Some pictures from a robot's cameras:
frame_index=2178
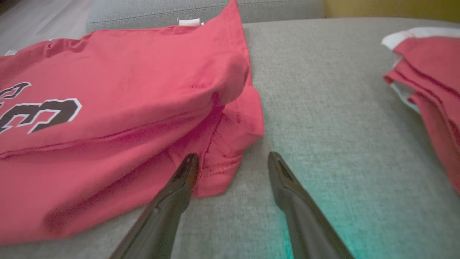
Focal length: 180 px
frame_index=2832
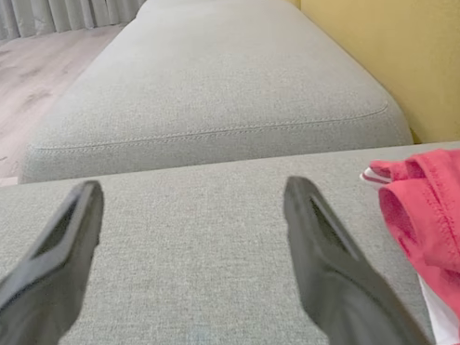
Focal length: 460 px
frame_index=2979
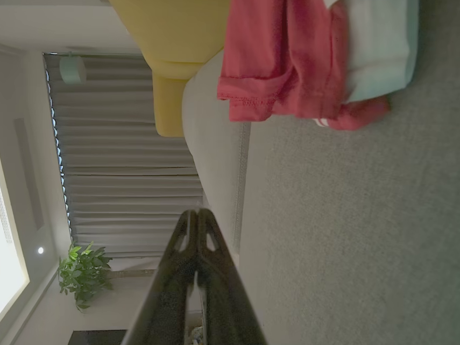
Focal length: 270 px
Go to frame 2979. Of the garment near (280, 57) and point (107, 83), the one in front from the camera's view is the garment near (280, 57).
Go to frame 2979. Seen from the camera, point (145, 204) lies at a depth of 3803 millimetres.
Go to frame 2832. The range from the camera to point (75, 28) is 3503 millimetres.
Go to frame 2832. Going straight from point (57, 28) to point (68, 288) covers 3850 millimetres.
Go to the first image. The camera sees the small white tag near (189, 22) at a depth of 215 millimetres.
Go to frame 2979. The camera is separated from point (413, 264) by 129 millimetres.
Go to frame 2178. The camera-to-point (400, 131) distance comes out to 111 millimetres.
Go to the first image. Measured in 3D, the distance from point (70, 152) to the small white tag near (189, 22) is 197 millimetres.
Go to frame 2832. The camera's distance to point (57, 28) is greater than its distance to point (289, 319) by 3253 millimetres.
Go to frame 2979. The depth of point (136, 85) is 3371 millimetres.
